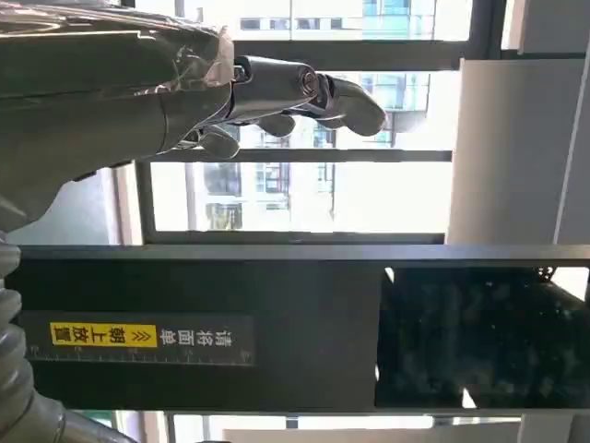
* **camera-nearest of the spot at column 505, row 352 and the spot at column 458, row 53:** The spot at column 505, row 352.
* **deeper of the spot at column 197, row 251 and the spot at column 323, row 167:** The spot at column 323, row 167.
* **camera range to the spot at column 474, row 260:** 0.303 m.
* **the spot at column 455, row 150 z-depth:** 2.168 m.
* **the spot at column 491, row 319 depth value:** 0.316 m.
* **spatial distance the spot at column 458, row 53 to the spot at column 505, row 352:** 2.261 m.
* **line length the spot at column 455, row 150 to the spot at column 474, row 260:** 2.049 m.
* **the spot at column 491, row 319 ↔ the spot at column 197, row 251 distance:** 0.241 m.
